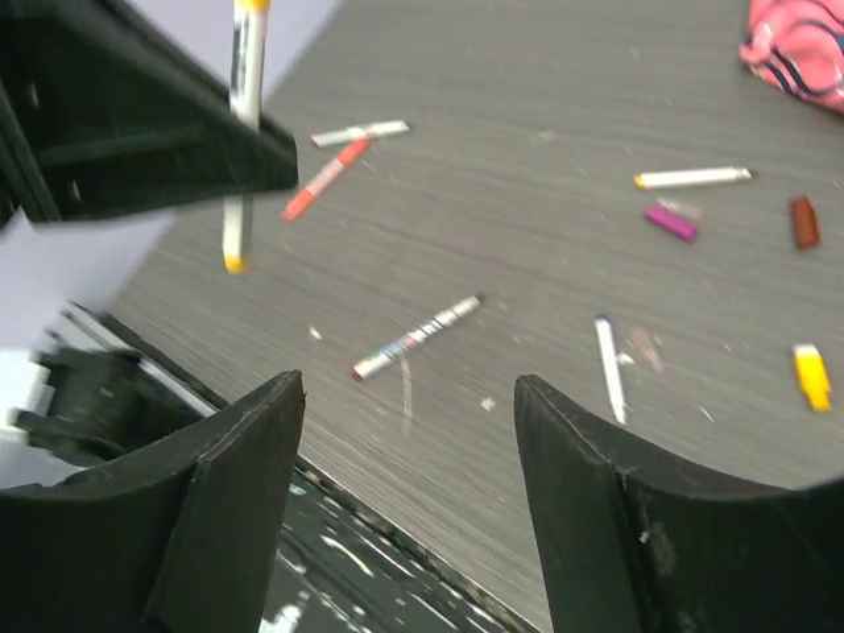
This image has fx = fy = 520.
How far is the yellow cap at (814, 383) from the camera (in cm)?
32.1
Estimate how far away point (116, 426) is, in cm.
40.0
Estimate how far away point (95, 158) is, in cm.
16.6
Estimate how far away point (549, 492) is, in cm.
11.2
